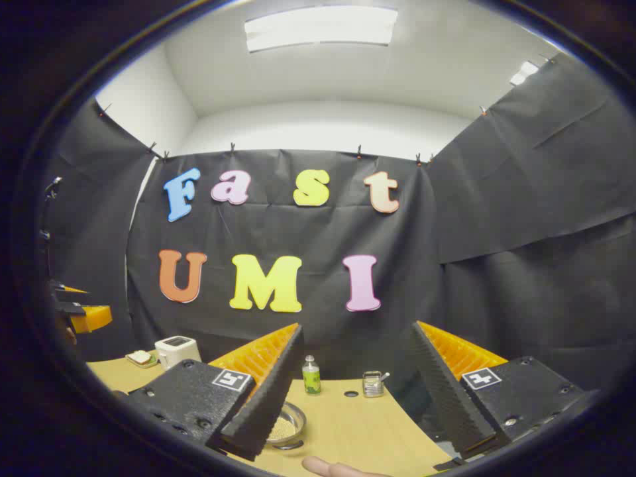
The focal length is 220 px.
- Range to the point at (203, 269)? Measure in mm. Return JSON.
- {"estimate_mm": 998}
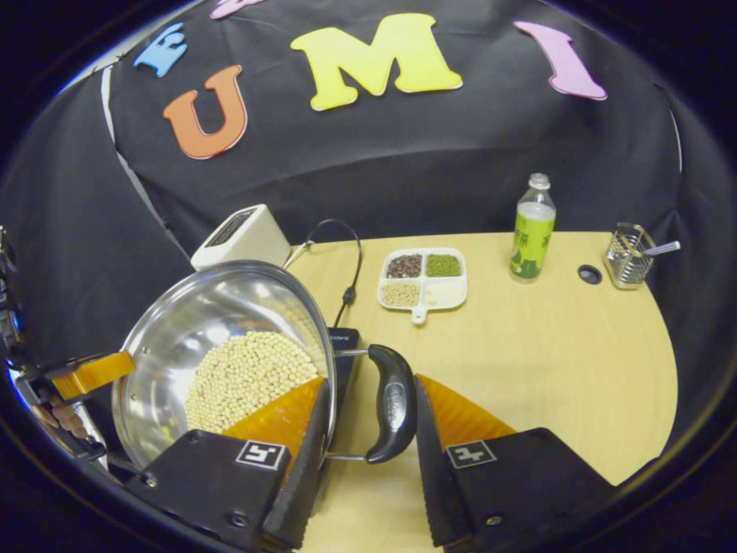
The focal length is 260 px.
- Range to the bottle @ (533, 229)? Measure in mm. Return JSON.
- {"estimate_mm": 328}
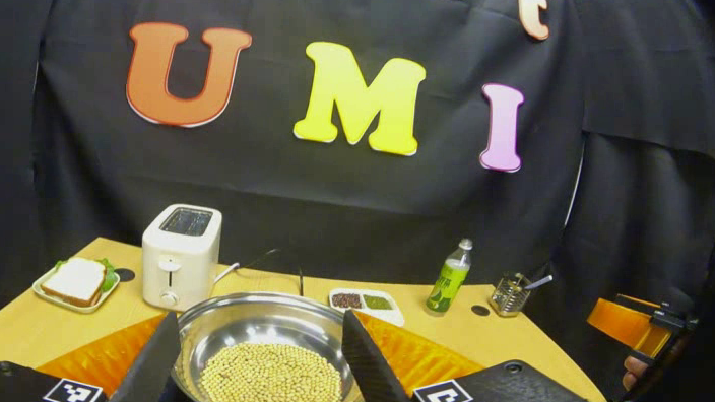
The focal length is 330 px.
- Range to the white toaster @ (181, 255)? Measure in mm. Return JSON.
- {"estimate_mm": 443}
